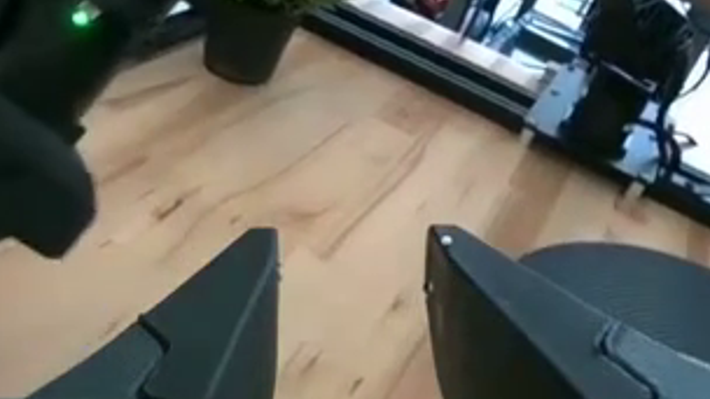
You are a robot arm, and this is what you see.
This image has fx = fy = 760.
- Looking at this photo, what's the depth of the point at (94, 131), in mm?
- 533 millimeters
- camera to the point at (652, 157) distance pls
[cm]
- 75.2 centimeters
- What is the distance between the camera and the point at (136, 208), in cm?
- 48.2 centimeters
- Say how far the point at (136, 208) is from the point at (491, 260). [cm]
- 41.8 centimeters
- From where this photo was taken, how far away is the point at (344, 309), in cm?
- 47.2 centimeters
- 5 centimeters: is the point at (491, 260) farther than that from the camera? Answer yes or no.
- yes
